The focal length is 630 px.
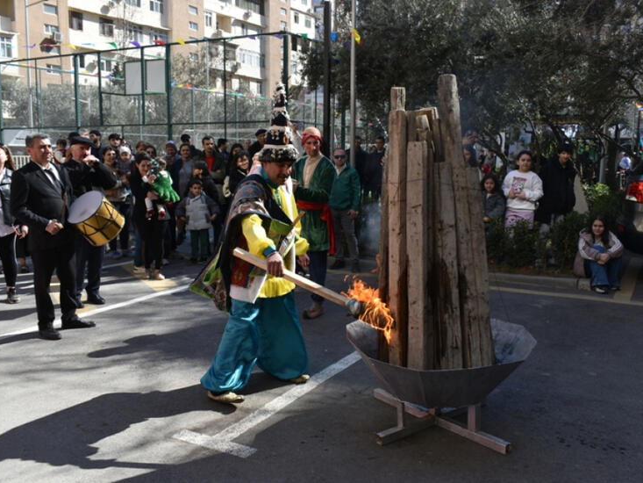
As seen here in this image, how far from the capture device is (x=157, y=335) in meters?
6.52

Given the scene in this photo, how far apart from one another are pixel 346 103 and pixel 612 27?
7.28m

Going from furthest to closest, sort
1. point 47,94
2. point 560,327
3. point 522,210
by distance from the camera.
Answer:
point 47,94 > point 522,210 > point 560,327

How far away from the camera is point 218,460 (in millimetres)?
3832

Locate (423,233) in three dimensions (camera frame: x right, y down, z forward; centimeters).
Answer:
(58, -5, 358)

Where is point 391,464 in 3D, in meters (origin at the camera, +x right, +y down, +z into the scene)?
(0.42, 1.33, 3.73)

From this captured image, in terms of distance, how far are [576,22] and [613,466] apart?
11.2 m

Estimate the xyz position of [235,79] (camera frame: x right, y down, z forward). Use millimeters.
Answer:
(-7859, -14804, 57418)

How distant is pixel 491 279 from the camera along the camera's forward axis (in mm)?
8604

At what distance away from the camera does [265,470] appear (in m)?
3.71

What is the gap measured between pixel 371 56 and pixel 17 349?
12414 mm

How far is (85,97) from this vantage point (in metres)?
34.3

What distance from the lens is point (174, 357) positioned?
18.9 feet

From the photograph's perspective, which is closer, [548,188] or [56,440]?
[56,440]

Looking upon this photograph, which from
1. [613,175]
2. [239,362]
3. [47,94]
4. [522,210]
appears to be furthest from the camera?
[47,94]

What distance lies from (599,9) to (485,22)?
9.40 ft

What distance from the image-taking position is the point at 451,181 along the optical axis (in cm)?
366

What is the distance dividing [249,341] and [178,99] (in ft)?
102

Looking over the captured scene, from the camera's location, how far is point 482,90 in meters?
15.8

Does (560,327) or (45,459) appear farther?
(560,327)

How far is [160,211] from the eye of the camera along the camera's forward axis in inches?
358

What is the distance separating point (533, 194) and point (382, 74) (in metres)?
8.11

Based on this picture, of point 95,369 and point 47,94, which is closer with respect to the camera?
point 95,369
